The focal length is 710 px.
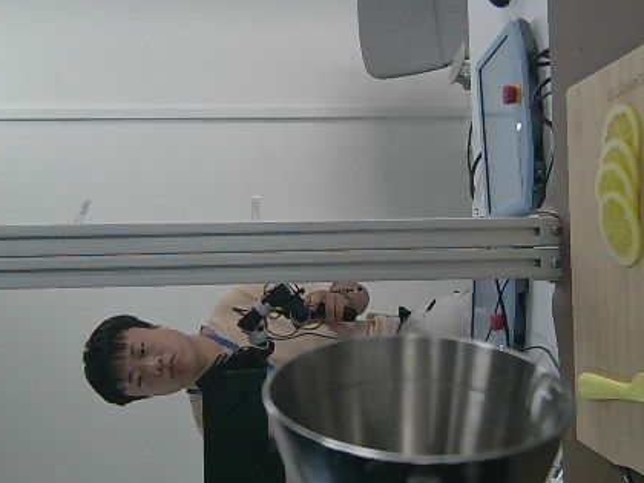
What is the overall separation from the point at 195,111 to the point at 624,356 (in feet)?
7.517

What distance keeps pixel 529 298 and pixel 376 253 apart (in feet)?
1.648

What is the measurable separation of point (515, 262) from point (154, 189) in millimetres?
2104

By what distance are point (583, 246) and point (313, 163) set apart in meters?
2.090

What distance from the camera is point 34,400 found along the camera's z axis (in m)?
2.571

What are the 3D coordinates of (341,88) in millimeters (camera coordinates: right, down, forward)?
(73, -580, 2703)

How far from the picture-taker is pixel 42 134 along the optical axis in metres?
2.633

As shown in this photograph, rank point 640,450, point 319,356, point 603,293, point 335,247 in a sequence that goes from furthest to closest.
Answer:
point 335,247 > point 603,293 > point 640,450 > point 319,356

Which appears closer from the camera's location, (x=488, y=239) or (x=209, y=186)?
(x=488, y=239)

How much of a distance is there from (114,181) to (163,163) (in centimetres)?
18.8

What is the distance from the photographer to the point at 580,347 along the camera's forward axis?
0.642 metres

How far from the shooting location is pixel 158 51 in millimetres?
2678

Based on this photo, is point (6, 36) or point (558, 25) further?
point (6, 36)

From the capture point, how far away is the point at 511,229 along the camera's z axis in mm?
712

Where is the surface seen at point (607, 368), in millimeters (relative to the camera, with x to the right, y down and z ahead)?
(238, 106, 585)

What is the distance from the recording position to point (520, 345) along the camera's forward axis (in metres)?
1.145

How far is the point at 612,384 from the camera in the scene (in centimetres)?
56.7

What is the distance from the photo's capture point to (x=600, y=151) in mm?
590

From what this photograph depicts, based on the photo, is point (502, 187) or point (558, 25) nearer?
point (558, 25)

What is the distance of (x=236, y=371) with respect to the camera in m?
1.321

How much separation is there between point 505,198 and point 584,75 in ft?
1.639

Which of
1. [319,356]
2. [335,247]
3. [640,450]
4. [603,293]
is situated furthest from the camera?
[335,247]

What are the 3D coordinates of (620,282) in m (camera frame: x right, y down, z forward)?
(0.239, 0.033, 0.561)
